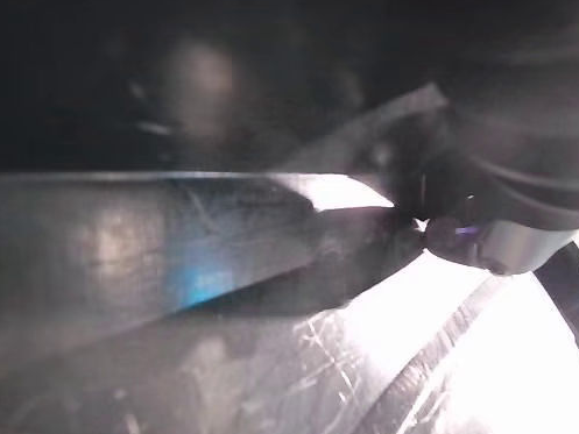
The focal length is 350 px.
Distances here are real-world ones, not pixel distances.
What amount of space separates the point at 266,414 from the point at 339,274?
4.0 centimetres

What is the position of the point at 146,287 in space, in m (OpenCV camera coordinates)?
(-0.026, 0.013, 0.065)

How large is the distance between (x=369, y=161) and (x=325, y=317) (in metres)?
0.04

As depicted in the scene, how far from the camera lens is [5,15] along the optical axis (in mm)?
56

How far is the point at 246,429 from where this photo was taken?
3.06 inches

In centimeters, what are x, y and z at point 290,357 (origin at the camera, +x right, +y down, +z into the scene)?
(0.0, 3.5, 8.5)

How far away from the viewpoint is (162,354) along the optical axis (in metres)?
0.07

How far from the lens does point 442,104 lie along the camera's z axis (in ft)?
0.25

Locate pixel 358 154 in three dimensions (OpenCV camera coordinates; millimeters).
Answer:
(18, -17, 93)

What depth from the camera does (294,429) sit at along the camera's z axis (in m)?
0.09

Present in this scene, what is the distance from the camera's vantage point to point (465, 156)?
3.37 inches

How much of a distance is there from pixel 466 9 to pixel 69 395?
87 mm

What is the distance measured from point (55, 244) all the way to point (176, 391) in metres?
0.04

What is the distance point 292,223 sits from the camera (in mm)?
87

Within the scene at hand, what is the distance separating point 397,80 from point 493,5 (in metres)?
0.02

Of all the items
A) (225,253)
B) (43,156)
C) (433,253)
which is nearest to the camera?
(43,156)

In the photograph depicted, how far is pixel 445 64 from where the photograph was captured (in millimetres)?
64

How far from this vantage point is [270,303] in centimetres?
8.2

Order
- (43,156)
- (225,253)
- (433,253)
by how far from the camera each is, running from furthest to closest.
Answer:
(433,253) > (225,253) > (43,156)

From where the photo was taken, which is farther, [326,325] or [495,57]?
[326,325]

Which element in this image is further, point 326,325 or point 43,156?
point 326,325

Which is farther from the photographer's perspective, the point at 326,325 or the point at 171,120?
the point at 326,325
